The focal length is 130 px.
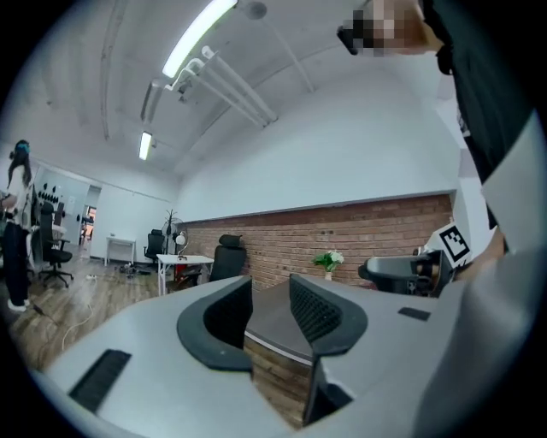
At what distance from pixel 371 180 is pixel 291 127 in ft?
3.750

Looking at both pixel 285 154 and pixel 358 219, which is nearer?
pixel 358 219

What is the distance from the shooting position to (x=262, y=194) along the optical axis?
1476mm

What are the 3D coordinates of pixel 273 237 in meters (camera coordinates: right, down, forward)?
(0.013, 0.243, 1.441)

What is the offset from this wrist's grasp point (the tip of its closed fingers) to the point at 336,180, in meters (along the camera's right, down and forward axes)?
(0.535, -0.348, 0.892)

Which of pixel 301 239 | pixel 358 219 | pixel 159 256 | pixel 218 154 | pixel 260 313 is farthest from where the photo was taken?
pixel 218 154

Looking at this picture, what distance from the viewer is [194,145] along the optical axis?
8.283 feet

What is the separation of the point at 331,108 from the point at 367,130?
551mm

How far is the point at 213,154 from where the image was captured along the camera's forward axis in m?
2.666

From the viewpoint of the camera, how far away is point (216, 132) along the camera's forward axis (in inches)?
87.72

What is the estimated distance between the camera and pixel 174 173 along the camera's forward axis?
3.665 metres

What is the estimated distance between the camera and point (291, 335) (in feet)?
1.256

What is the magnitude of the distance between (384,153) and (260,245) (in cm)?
154.5

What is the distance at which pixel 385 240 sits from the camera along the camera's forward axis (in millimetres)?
808

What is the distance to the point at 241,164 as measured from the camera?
1.870 meters

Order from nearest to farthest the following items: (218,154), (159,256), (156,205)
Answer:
(159,256) < (218,154) < (156,205)

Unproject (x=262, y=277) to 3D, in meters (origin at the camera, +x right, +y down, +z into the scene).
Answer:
(-0.105, 0.714, 1.403)

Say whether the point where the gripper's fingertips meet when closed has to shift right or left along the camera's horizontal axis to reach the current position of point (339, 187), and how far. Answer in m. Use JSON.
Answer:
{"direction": "right", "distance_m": 0.549}

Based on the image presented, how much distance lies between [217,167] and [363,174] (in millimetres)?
2422

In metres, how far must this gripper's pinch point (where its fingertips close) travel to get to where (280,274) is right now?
1.301

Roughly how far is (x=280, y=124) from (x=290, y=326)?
6.738 ft

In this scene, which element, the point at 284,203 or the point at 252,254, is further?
the point at 252,254

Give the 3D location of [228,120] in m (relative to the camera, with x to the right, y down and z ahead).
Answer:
(-0.782, -1.735, 1.959)

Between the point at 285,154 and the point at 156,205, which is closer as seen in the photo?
the point at 285,154

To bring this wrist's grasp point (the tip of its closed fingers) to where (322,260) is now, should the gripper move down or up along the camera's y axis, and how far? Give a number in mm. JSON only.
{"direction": "down", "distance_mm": 283}

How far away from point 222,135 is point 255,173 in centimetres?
151.0

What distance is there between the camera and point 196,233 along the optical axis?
2.696m
